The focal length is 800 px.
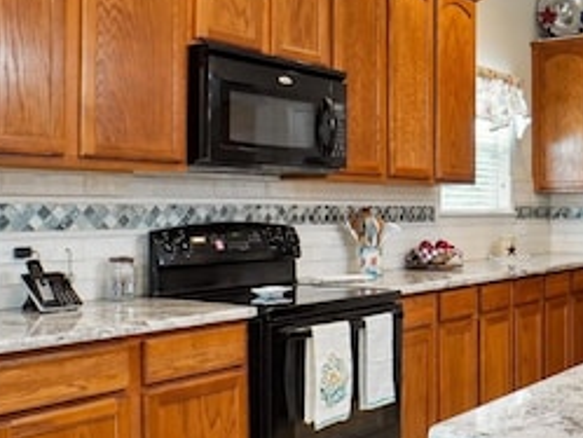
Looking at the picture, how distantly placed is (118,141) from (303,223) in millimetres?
1256

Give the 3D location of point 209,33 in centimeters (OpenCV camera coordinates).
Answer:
(-28, -67, 296)

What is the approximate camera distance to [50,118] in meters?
2.56

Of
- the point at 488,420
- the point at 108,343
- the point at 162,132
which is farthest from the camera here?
the point at 162,132

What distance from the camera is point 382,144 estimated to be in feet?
12.3

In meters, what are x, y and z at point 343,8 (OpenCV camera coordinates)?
(0.23, -0.93, 3.51)

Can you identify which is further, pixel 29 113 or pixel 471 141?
pixel 471 141

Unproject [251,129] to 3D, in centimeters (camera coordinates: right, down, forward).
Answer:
(-13, -33, 304)

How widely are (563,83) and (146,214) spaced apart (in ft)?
10.9

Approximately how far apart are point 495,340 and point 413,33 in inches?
63.3

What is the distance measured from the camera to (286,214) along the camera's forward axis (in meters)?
3.70

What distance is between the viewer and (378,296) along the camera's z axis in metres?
3.14

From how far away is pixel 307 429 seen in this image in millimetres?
2859

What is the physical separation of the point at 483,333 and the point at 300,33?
1725mm

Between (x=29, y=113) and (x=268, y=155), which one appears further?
(x=268, y=155)

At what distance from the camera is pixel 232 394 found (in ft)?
8.91

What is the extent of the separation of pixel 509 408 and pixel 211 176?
2.29 meters

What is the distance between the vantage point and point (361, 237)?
12.8ft

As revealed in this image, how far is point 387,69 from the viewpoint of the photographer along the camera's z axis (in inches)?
148

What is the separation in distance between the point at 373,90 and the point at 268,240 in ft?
2.83

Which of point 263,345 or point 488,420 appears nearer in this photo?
point 488,420

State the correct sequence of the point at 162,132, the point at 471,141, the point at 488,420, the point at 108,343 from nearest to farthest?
the point at 488,420
the point at 108,343
the point at 162,132
the point at 471,141

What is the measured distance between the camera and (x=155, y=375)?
249cm
